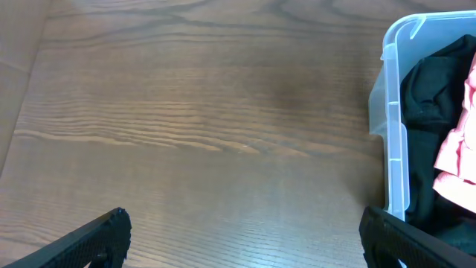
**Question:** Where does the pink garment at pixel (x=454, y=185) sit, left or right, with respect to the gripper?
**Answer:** Measured against the claw, the pink garment at pixel (x=454, y=185) lies right.

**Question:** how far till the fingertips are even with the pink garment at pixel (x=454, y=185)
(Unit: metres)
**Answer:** The forward offset of the pink garment at pixel (x=454, y=185) from the gripper's fingertips along the tool axis is 0.112 m.

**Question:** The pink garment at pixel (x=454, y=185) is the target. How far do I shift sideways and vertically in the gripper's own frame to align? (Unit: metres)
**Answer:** In the end effector's frame, pointing the fingers straight at the pink garment at pixel (x=454, y=185) calls for a shift of 0.204 m right and 0.071 m down.

